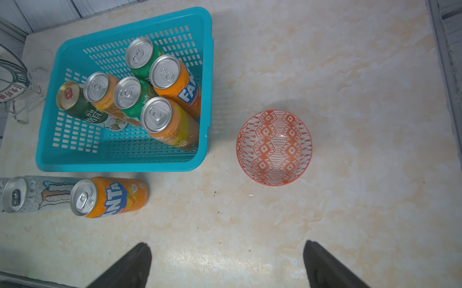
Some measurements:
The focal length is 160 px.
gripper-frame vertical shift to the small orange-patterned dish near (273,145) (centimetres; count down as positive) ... +3.4
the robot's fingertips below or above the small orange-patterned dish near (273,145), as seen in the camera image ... below
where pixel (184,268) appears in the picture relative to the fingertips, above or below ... below
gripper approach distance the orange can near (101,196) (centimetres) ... 13.6
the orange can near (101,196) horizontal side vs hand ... left
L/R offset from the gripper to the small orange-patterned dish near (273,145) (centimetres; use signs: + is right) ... +8.1
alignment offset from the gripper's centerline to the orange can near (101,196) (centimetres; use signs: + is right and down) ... [-20.2, +8.5]
